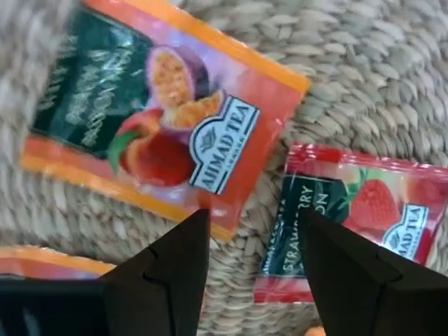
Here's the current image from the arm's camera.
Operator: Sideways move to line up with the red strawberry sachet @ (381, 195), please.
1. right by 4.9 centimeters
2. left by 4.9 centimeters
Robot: 1
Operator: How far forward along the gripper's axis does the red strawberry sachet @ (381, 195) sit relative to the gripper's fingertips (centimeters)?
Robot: 1.0 centimeters
